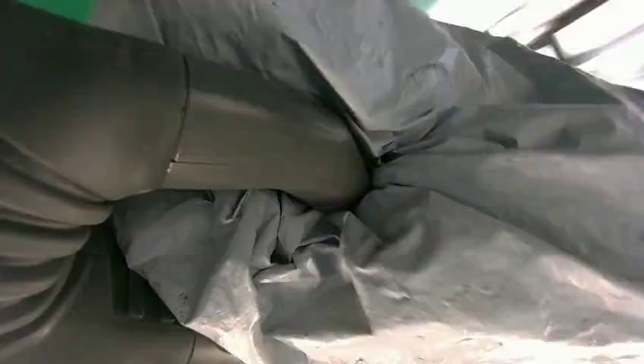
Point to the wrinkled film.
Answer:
(456, 190)

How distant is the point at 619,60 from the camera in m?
1.712
